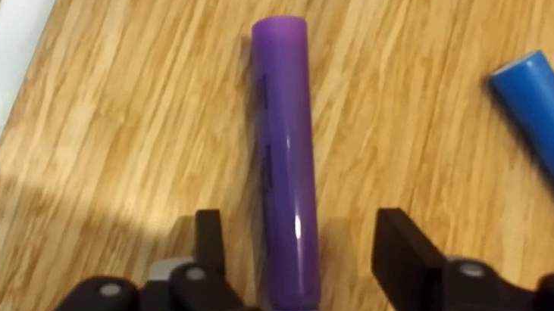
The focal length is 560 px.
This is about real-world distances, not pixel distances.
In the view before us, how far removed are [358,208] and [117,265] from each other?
0.281ft

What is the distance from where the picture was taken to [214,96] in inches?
7.38

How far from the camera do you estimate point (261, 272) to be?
18.3 cm

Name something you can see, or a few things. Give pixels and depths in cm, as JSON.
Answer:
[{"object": "purple marker", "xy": [289, 165], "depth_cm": 17.5}]

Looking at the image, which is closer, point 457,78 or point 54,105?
point 54,105

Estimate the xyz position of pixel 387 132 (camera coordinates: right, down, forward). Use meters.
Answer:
(0.039, -0.008, 0.209)

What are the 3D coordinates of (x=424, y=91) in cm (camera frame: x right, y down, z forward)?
(5.4, -2.3, 21.7)

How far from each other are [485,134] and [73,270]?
15.8cm

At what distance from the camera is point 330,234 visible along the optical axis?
194 mm

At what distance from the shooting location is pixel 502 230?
219 millimetres

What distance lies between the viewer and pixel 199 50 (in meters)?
0.188

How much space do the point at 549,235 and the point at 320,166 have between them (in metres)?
0.095

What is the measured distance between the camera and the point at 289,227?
0.174 m

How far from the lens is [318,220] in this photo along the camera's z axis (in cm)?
19.3

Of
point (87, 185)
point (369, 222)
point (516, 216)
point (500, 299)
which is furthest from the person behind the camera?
point (516, 216)

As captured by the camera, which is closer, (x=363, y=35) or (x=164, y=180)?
(x=164, y=180)

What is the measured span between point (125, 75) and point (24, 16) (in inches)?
1.55

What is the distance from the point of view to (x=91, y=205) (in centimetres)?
16.7
